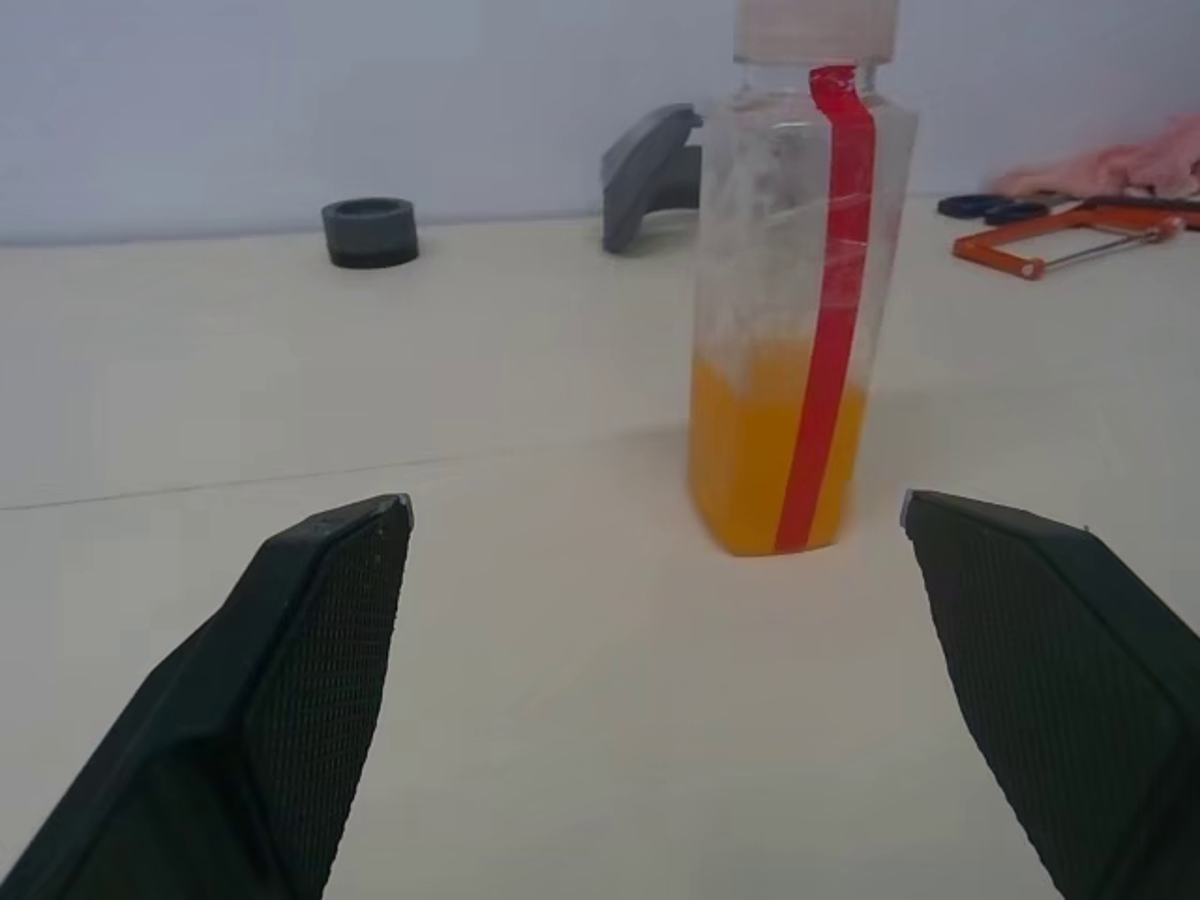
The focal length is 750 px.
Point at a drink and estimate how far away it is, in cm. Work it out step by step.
Pixel: (767, 450)
Endpoints: (696, 269), (889, 283)
Size in pixels = √((889 − 696)² + (283 − 269)²) = 194 px
True size ≈ 5.6 cm
Depth = focal length × true size ÷ size in pixels = 750 × 5.6 ÷ 194 = 21.6 cm
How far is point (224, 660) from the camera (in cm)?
6.3
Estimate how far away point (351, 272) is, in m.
0.525
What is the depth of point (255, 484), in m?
0.290
